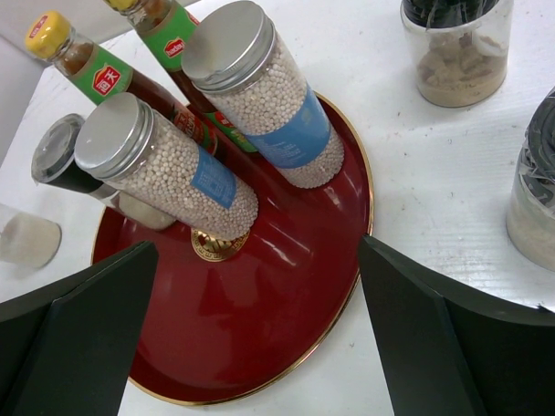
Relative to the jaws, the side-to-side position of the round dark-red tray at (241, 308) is 1.7 centimeters to the left.
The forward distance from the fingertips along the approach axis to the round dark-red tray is 4.4 centimeters.
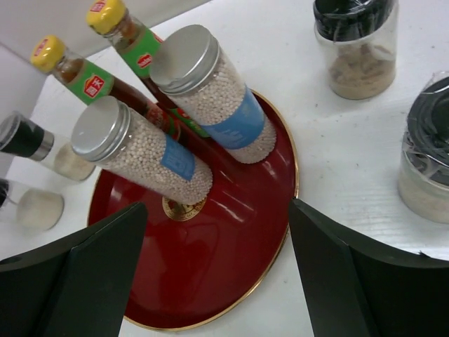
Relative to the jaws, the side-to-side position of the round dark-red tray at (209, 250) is 1.3 centimeters to the left.
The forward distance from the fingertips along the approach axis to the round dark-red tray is 4.7 centimeters.
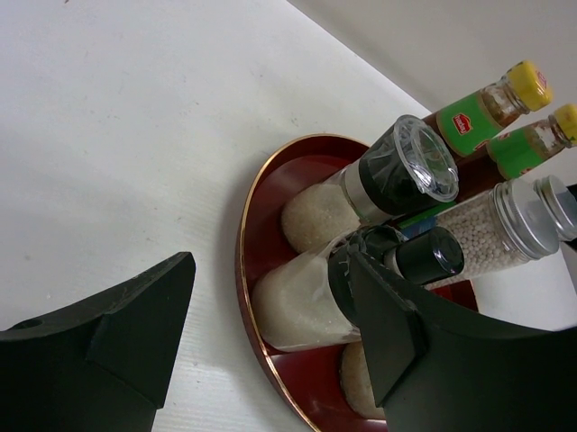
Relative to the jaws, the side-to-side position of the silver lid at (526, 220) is 16.4 centimeters to the right.
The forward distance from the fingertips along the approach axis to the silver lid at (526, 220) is 6.2 centimeters.
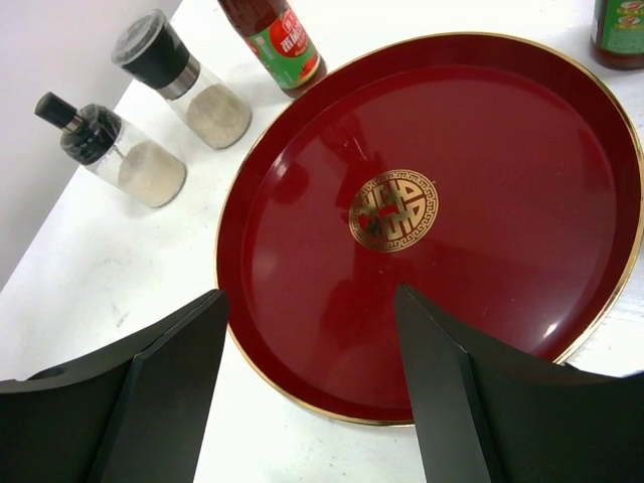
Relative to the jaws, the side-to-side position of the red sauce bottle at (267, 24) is 4.2 centimeters to the left.
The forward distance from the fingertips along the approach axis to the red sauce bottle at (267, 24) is 28.4 centimeters.
